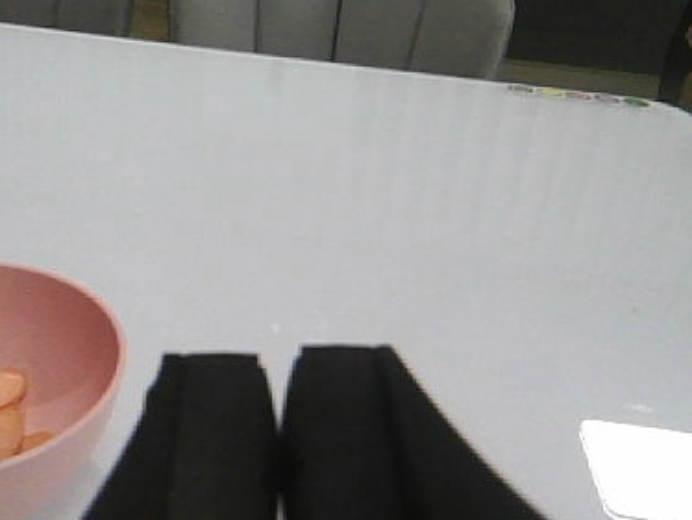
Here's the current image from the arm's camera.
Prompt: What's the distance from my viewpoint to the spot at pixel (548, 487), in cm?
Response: The distance between the lens and the spot at pixel (548, 487) is 42.4 centimeters.

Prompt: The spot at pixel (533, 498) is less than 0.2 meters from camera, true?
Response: no

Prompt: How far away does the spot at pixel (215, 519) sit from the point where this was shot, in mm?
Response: The z-distance from the camera to the spot at pixel (215, 519) is 87 millimeters.

